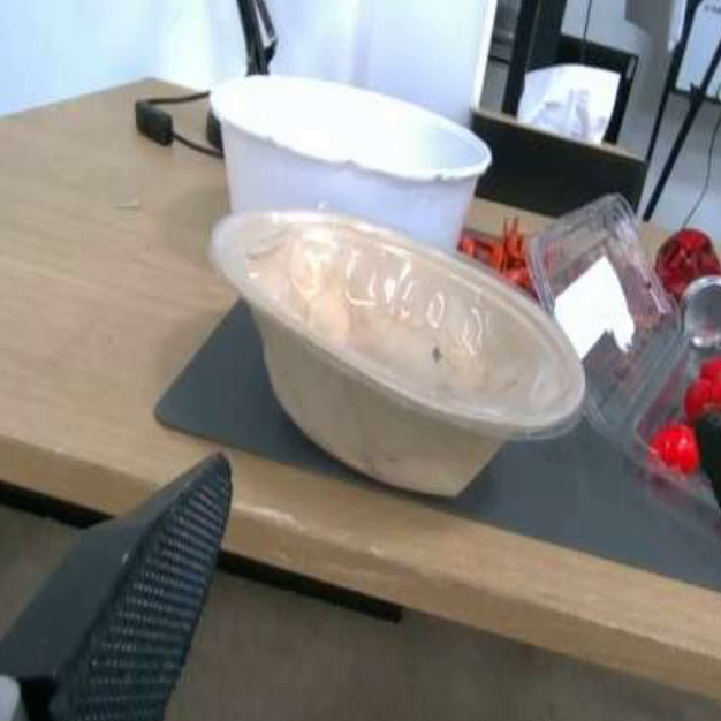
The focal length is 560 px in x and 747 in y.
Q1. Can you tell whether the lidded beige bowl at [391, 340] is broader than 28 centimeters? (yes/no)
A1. No.

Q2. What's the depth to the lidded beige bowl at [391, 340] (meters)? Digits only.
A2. 0.332

